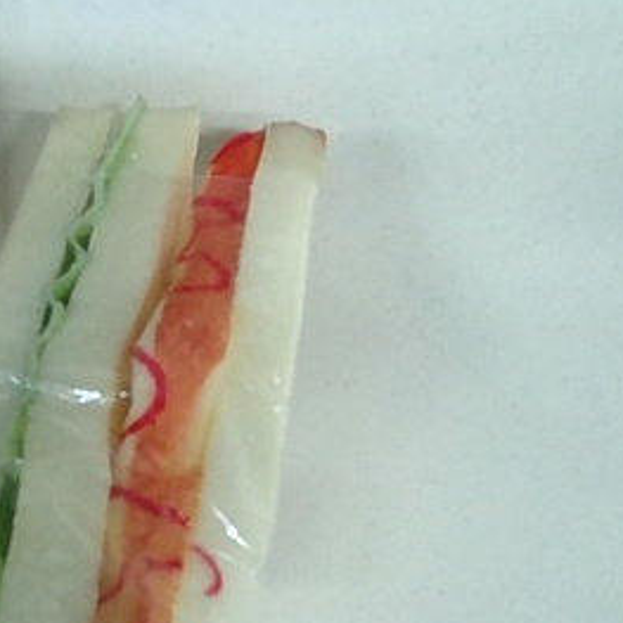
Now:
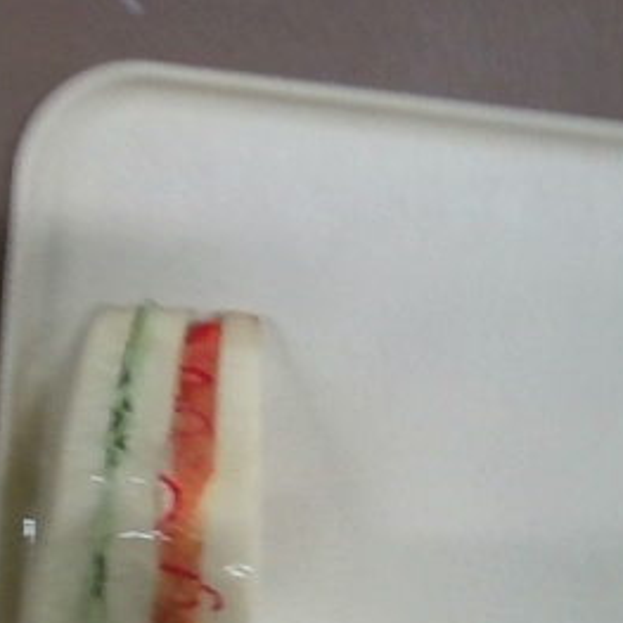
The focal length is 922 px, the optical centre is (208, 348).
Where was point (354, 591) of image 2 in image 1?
[448, 441]
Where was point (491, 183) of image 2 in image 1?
out of view
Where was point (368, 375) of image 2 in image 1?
[457, 147]
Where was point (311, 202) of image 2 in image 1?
out of view
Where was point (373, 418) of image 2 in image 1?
[465, 207]
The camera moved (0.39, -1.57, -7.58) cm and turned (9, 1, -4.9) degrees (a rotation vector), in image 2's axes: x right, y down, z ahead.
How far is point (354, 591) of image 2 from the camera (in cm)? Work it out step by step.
Match in image 1: (448, 441)
Lens distortion: small
Corrected for the turn = (448, 441) rotated by (-9, -1, 4.9) degrees = (423, 610)
Parallax in x = 423 - 354 = 69 px
Pixels from centre = 423 - 208 = 215 px
Depth = (focal length · move right - pixels from centre · move ahead) / parallax = (922 · 0.39 - 215 · (-7.58)) / 69 = (359.58 - (-1629.7)) / 69 = 1989.28 / 69 = 28.8 cm
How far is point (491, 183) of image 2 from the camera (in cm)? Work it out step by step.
Match in image 1: out of view, so can't triangulate
Depth by eye ≈ 27.2 cm
